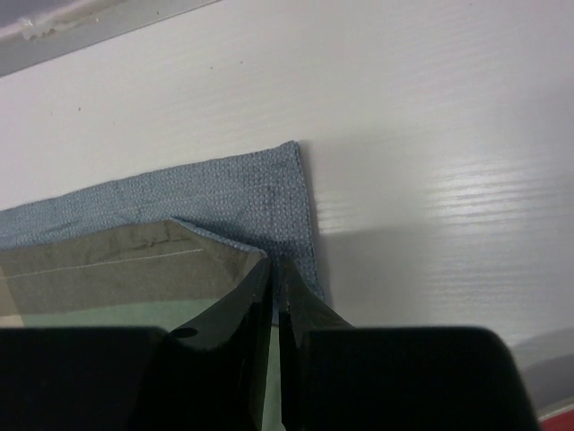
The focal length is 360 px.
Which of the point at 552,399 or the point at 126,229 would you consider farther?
the point at 126,229

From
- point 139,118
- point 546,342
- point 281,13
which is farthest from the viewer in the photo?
point 139,118

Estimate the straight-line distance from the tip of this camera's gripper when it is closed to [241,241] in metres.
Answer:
0.06

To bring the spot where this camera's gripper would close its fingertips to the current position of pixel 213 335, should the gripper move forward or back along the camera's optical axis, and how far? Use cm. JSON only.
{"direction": "back", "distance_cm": 7.8}

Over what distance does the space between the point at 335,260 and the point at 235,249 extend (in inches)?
2.17

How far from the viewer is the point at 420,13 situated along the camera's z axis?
0.17 metres

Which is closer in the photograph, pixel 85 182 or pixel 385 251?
pixel 385 251

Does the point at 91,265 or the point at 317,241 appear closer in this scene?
the point at 317,241

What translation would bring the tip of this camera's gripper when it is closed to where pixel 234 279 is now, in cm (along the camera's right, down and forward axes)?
(-2.5, 1.5, 5.1)

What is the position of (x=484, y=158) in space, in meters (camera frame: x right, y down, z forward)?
(0.092, -0.028, 0.164)

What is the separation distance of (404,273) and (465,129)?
7.5cm

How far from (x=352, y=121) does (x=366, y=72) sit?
0.03m

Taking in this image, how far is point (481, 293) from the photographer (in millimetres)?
168

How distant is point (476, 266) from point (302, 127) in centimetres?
11.1

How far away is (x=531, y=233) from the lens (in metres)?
0.16

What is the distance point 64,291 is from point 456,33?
0.921ft

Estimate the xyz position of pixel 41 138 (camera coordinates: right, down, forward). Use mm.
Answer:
(-173, -55, 245)

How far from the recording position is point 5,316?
0.26 m

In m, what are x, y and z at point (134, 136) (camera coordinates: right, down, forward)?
(-0.097, -0.052, 0.222)

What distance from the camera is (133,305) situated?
0.23 m

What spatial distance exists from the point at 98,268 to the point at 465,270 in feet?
0.72

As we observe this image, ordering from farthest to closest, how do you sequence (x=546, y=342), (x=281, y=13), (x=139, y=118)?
(x=139, y=118)
(x=281, y=13)
(x=546, y=342)

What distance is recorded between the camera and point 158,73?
215mm

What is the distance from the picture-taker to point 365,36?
0.18 metres

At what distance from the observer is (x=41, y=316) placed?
248 mm

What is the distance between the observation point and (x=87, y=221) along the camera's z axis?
0.758 ft

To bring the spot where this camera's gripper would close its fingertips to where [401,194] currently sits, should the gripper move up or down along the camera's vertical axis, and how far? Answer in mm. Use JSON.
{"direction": "up", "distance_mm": 31}
